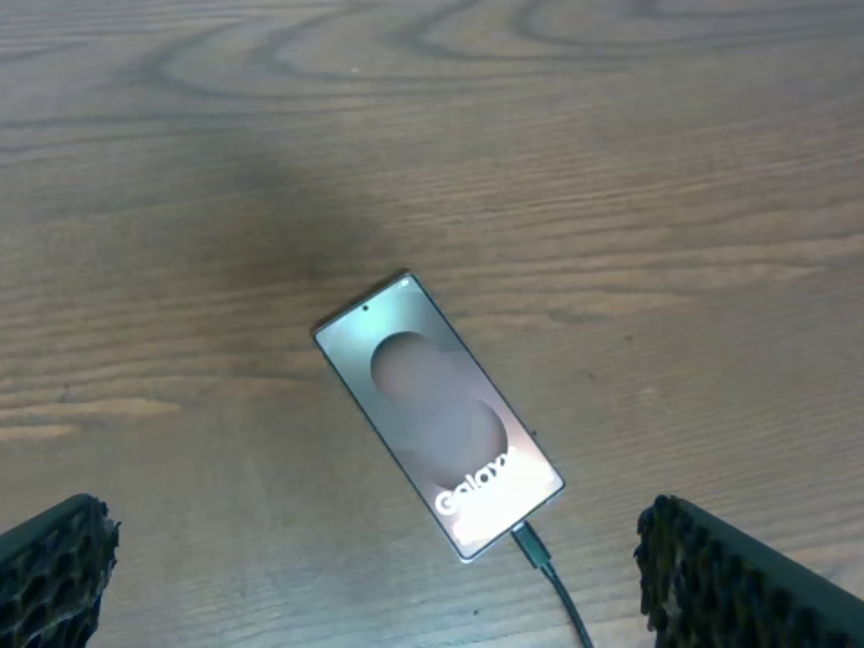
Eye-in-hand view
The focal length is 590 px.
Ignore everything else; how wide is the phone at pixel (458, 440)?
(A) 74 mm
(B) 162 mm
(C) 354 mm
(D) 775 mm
(A)
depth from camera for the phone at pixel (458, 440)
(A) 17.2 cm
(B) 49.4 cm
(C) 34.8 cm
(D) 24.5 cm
(C)
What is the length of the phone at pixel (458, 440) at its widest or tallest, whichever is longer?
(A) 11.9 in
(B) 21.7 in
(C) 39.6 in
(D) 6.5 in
(D)
